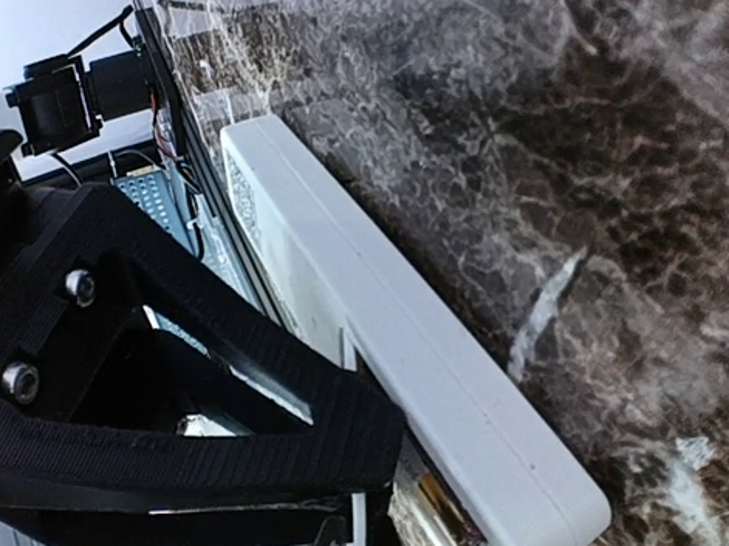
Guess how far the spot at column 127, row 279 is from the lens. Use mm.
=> 100 mm
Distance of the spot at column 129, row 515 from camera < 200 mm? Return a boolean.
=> True
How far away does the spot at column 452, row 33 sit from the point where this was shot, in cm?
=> 7.6 cm
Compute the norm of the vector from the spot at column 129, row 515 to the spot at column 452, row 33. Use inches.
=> 4.4 in
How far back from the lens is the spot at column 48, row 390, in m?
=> 0.083 m
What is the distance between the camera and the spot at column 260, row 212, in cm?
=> 13.8 cm
